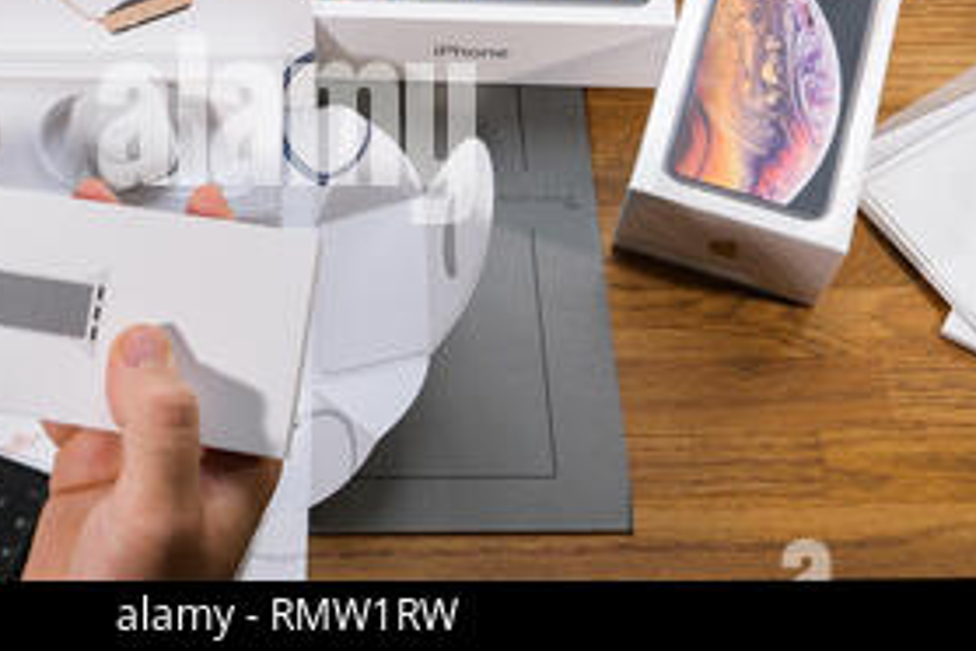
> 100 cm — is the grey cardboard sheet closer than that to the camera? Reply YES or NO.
YES.
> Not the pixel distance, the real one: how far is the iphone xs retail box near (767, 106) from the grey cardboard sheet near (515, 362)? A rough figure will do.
15 cm.
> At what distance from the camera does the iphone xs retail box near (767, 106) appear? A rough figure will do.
78 cm.
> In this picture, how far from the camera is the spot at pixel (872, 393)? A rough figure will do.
78 cm.
